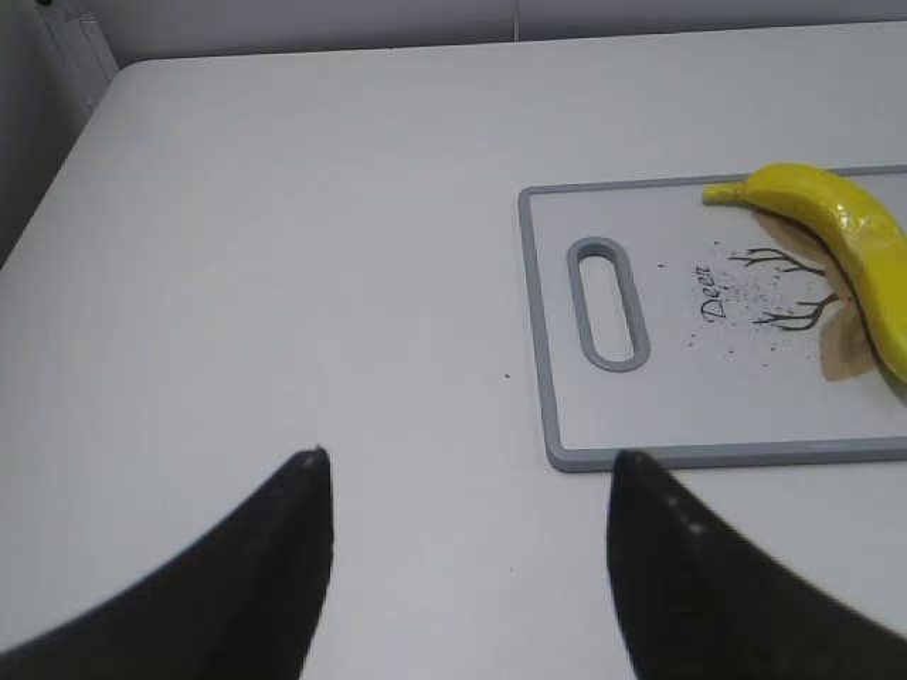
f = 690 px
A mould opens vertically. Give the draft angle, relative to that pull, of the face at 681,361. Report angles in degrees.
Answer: 90 deg
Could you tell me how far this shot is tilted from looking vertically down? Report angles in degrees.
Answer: 38 deg
